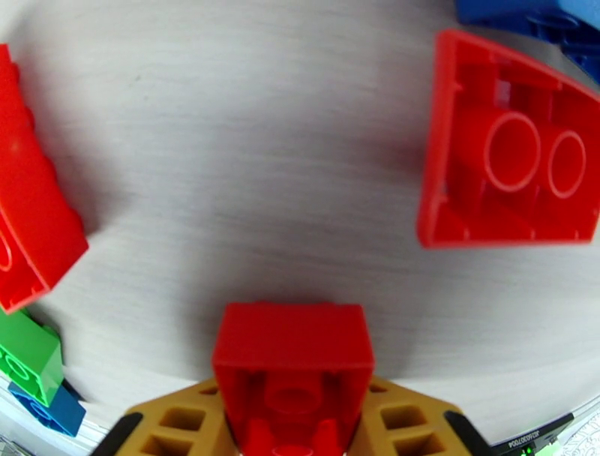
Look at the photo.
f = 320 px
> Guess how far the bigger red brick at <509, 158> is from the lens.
~4.1 centimeters.
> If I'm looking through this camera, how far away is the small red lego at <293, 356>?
~5.6 centimeters.
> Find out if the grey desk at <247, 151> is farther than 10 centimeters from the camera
No.
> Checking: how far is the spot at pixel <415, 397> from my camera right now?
~6.9 centimeters.
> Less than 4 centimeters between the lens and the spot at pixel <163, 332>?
No.
